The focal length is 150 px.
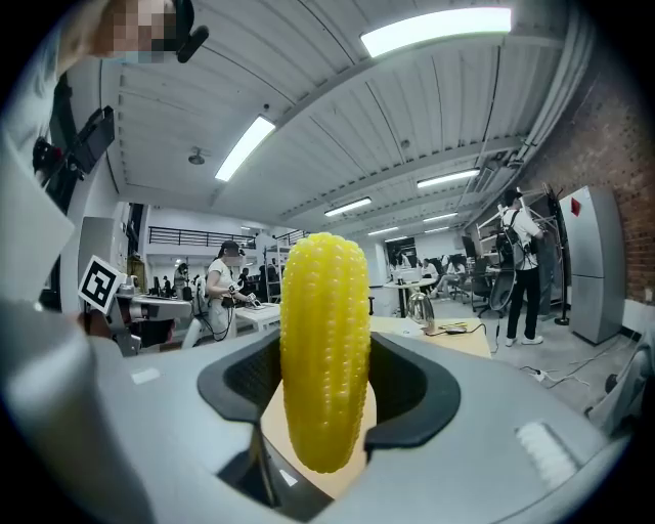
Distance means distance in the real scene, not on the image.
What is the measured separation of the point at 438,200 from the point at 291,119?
13.053ft

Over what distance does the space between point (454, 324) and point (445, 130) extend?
2493 mm

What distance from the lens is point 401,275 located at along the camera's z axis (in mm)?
2500

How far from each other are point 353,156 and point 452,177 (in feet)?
5.82

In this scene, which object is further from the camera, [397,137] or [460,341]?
[397,137]

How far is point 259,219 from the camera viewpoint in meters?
3.58

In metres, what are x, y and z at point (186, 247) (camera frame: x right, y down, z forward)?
(-5.798, -0.282, 4.924)

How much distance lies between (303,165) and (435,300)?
166.57 inches

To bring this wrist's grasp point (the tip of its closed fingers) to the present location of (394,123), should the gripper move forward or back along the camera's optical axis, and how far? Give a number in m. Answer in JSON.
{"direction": "forward", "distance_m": 1.405}

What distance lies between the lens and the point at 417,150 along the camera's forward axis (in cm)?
200.1

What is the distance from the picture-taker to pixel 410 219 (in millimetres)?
4632

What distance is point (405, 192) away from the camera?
11.298ft

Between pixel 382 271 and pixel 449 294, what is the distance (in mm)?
2346

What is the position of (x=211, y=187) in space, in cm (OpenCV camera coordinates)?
(-212.1, -119.1, 223.7)

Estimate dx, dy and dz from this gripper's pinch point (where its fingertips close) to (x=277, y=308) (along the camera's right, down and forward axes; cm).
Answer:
(-58.9, 57.6, 156.2)

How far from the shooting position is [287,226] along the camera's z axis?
4441 millimetres

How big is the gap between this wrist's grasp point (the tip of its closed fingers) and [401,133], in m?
2.53

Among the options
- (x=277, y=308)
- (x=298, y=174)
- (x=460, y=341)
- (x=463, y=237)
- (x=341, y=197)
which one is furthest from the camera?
(x=463, y=237)

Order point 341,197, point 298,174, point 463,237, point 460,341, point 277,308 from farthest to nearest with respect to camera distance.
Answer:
point 463,237
point 341,197
point 298,174
point 277,308
point 460,341

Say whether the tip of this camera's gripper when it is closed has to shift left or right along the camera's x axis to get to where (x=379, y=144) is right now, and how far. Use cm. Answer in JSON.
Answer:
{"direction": "right", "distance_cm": 72.8}

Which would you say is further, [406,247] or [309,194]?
[406,247]

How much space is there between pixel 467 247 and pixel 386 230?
2.63 m

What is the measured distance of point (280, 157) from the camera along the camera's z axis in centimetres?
198.4

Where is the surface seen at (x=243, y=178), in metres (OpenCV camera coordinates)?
(-1.480, -1.294, 2.279)

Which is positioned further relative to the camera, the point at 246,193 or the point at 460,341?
the point at 246,193

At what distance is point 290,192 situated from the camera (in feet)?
9.90

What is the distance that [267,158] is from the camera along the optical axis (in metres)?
1.95
